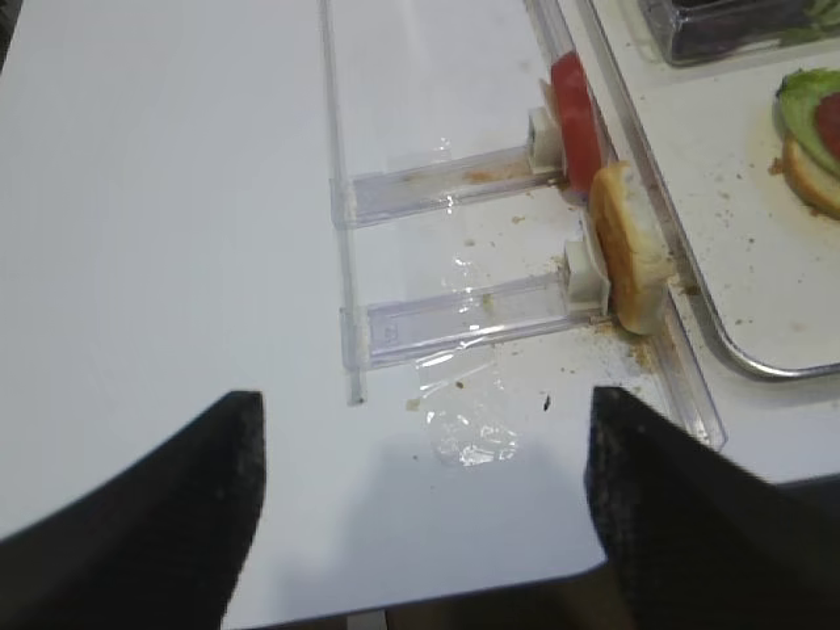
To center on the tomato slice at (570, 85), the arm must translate right.
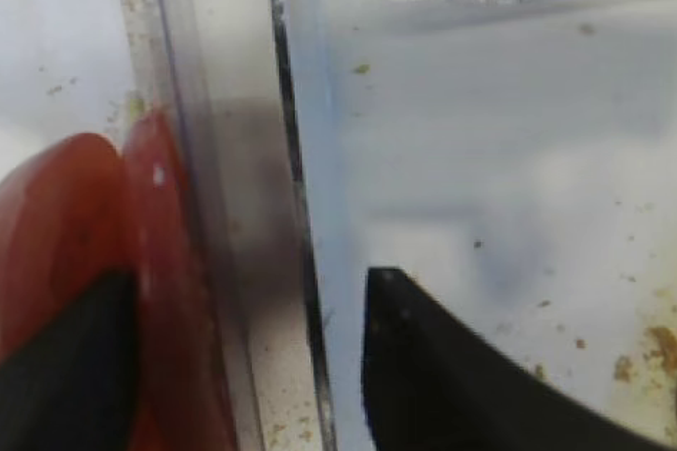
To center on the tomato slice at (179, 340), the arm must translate left.
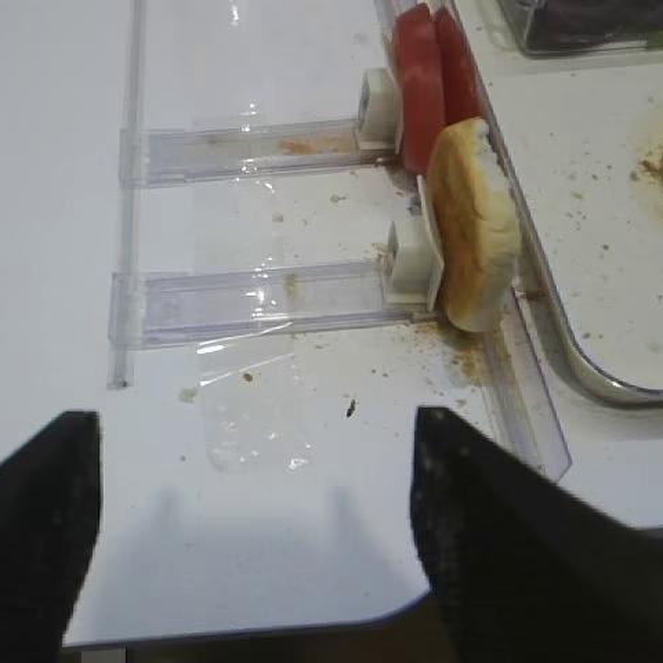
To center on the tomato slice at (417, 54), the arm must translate right.
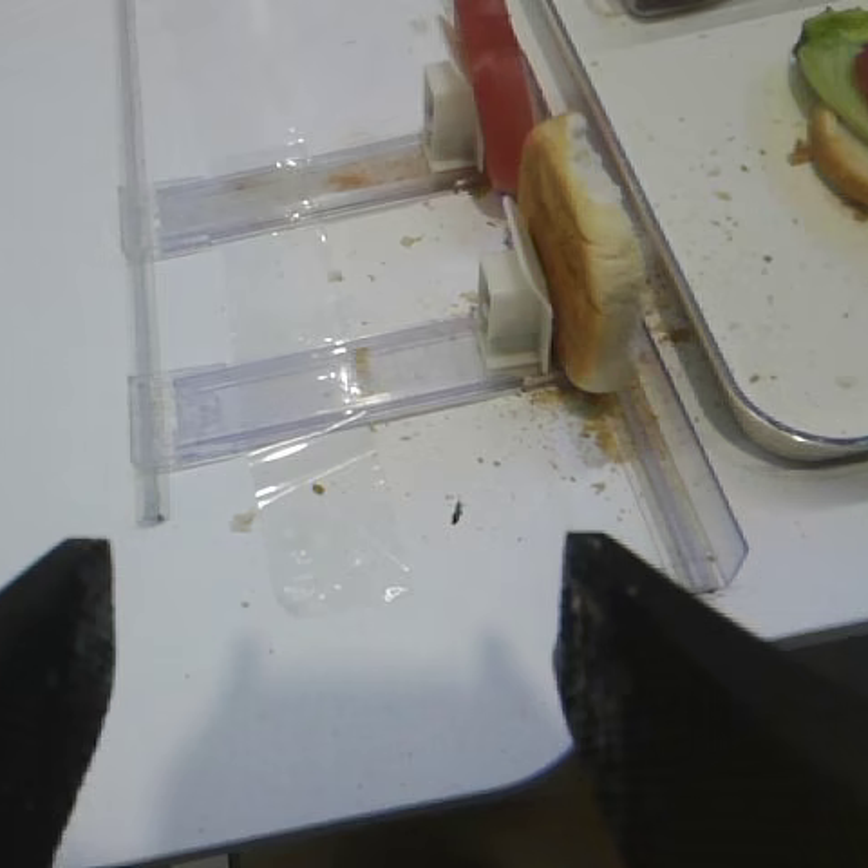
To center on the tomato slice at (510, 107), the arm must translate right.
